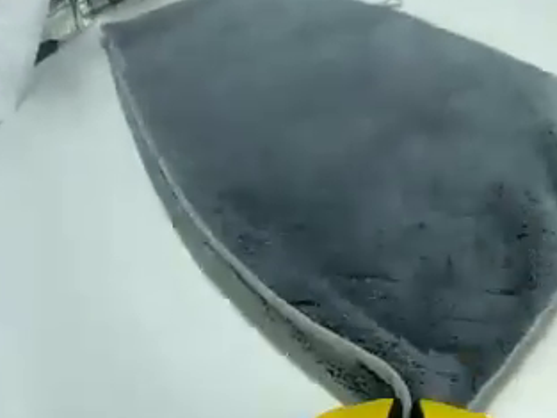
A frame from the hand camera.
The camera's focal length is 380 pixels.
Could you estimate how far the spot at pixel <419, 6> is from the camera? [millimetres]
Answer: It's 438 mm away.
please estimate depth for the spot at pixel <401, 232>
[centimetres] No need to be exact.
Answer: Looks like 17 cm.
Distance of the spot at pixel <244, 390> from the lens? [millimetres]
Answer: 136 mm or so.
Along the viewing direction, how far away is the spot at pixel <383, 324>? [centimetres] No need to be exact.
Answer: Depth: 14 cm.
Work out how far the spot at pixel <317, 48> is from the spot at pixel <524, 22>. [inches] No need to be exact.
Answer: 12 in
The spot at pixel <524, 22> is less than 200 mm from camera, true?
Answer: No
